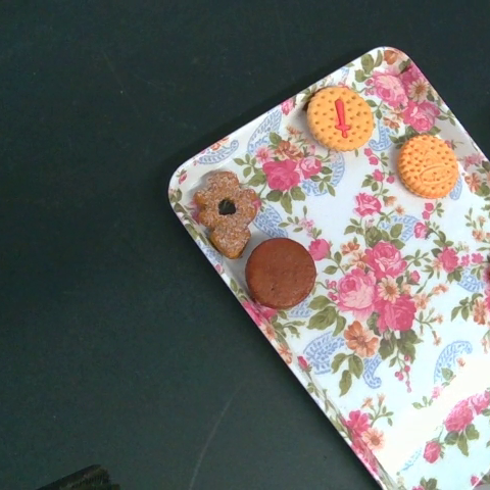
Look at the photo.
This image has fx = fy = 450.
In reality, the orange cookie at pixel (339,111) is 2 inches wide.
The range from the camera to the flower-patterned tray is 12 inches.
The vector from the orange cookie at pixel (339,111) to the flower-patterned tray at pixel (411,352) has a length of 7 inches.
